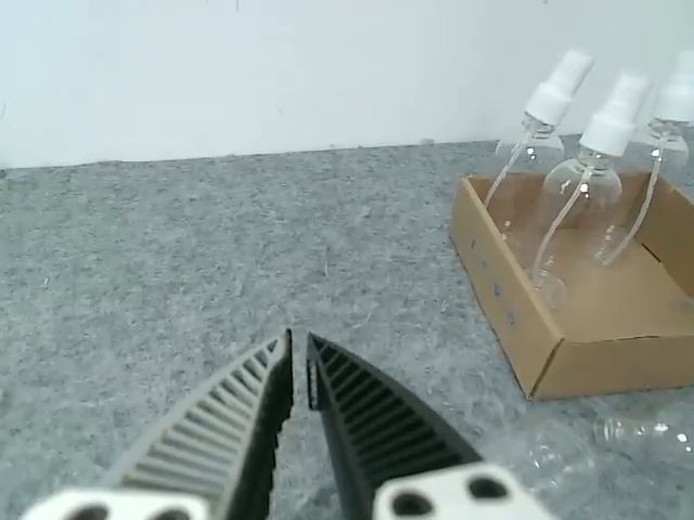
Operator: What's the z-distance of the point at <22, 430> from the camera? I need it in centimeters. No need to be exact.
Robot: Maybe 29cm.
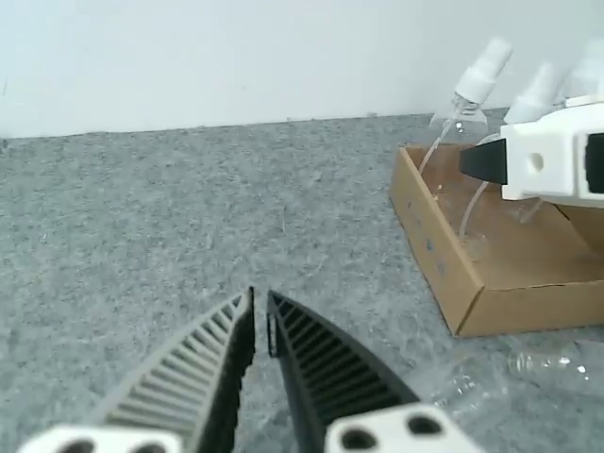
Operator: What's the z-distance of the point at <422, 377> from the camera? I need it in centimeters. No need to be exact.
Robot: Maybe 28cm.
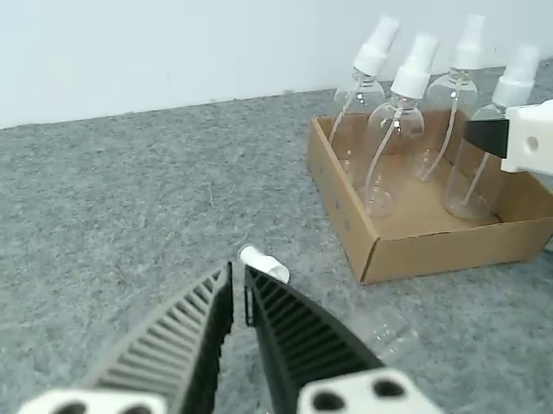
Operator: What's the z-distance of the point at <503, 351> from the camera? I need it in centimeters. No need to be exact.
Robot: Maybe 26cm.
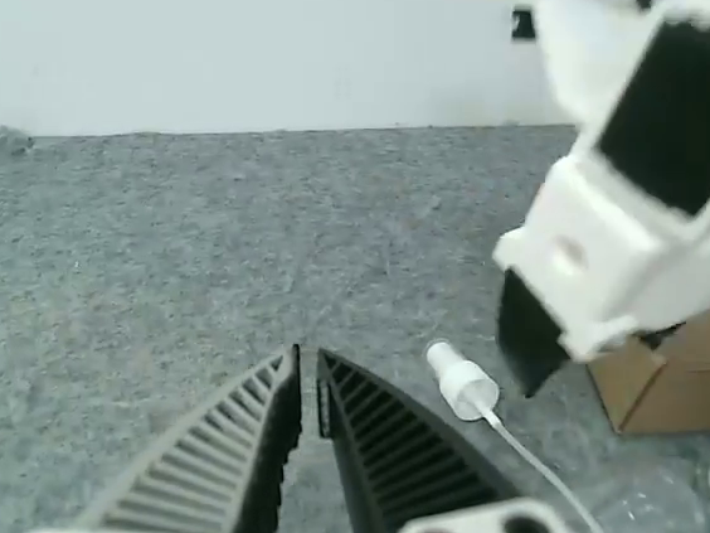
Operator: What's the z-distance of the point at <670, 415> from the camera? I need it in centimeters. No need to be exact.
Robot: Maybe 29cm.
